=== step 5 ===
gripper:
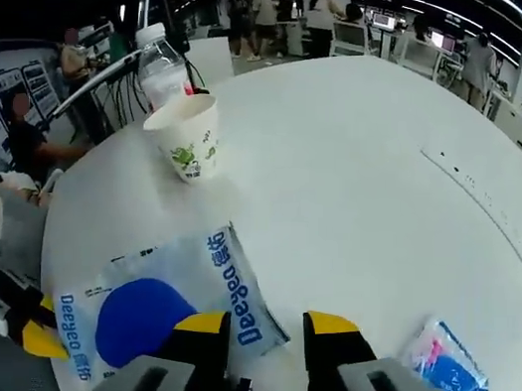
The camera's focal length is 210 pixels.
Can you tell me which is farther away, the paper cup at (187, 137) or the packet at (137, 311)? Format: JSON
{"estimate": "paper cup"}
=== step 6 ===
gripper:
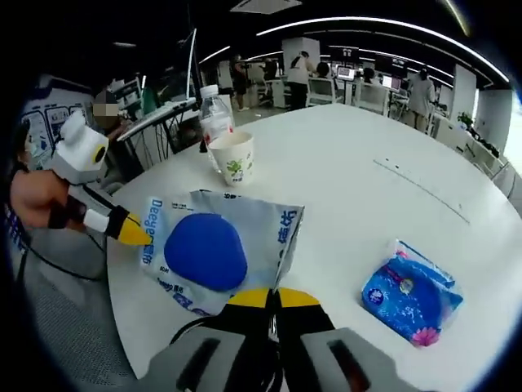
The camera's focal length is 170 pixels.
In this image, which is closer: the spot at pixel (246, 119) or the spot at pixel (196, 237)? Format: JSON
{"estimate": "spot at pixel (196, 237)"}
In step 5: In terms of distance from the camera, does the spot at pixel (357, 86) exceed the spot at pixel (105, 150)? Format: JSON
{"estimate": true}
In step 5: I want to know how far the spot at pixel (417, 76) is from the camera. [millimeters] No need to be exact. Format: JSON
{"estimate_mm": 517}
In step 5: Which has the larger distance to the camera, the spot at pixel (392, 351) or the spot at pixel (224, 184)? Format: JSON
{"estimate": "spot at pixel (224, 184)"}
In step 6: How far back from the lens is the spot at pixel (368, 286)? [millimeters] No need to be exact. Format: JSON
{"estimate_mm": 147}
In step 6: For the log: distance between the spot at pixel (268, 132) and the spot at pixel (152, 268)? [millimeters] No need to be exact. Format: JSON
{"estimate_mm": 466}
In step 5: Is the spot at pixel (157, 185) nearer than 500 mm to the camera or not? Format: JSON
{"estimate": true}
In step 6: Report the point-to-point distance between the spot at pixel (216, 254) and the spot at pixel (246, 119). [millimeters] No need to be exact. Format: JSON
{"estimate_mm": 3370}
